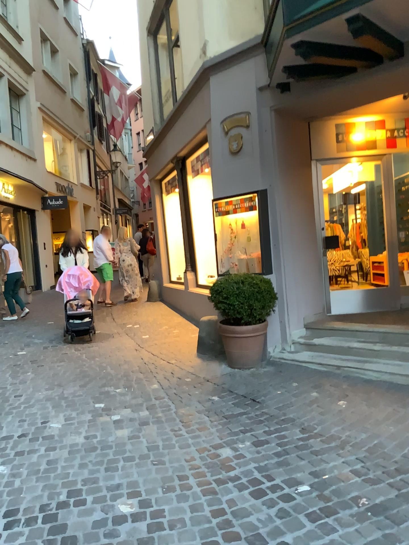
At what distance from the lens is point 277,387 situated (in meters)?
4.17

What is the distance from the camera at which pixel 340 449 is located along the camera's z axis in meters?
2.92

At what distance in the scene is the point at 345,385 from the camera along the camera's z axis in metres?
4.13

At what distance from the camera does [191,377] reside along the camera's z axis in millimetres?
4633

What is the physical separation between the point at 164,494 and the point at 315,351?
2.83 meters

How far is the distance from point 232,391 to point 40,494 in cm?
198

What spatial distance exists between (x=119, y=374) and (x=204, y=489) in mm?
2423

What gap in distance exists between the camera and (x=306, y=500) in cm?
238

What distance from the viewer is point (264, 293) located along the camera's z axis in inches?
186

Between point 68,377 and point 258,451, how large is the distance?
98.6 inches

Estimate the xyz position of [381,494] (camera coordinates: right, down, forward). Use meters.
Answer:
(0.94, 1.21, 2.40)

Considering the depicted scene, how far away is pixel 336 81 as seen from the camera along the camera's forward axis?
4434 millimetres

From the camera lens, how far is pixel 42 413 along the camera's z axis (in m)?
3.74

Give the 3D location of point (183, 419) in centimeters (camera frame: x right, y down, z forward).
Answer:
(-16, 119, 354)

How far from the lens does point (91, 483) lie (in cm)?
263

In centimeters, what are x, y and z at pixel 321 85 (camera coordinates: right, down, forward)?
(118, -181, 452)

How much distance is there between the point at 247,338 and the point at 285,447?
1.80 meters
